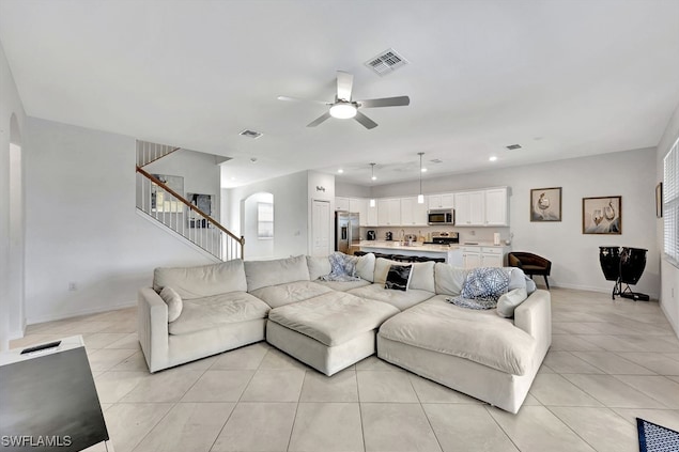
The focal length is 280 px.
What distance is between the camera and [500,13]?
74.6 inches

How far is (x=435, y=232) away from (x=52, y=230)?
792 centimetres

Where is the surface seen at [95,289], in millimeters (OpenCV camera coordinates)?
(-3694, 958, 4291)

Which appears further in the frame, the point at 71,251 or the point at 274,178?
the point at 274,178

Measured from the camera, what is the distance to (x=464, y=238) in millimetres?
7464

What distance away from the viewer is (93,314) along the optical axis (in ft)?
13.7

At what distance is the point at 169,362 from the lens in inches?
103

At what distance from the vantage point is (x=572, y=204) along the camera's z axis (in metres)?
5.89

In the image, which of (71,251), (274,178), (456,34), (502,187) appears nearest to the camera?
(456,34)

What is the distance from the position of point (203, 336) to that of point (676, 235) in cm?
574

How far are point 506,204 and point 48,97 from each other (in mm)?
8020

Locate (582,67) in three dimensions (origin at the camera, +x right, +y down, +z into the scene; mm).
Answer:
(2179, -1418, 2526)

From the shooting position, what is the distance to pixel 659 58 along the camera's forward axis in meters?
2.39

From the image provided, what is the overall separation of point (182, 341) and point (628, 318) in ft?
18.8

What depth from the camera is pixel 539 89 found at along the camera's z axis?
9.56 feet

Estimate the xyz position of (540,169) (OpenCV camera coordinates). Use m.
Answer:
(4.48, -1.26, 6.27)

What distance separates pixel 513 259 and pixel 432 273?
3.48m

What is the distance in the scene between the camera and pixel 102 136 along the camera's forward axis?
14.4ft

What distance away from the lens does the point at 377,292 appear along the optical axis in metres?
3.64

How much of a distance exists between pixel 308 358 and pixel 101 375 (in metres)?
1.83

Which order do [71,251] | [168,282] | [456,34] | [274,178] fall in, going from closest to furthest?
[456,34] → [168,282] → [71,251] → [274,178]

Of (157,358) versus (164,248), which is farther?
(164,248)

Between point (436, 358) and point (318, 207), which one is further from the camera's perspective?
point (318, 207)
